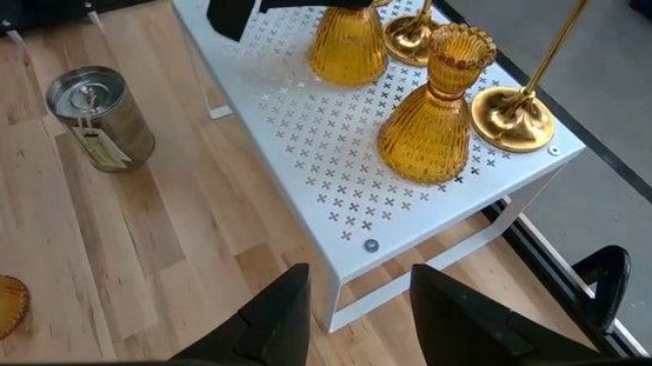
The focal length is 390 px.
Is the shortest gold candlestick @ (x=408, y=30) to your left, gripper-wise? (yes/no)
No.
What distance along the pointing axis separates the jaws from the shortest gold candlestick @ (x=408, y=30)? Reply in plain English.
Roughly 28.0 cm ahead of the tips.
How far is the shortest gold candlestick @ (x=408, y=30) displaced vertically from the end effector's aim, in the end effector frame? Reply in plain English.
That's 9.0 cm up, gripper frame.
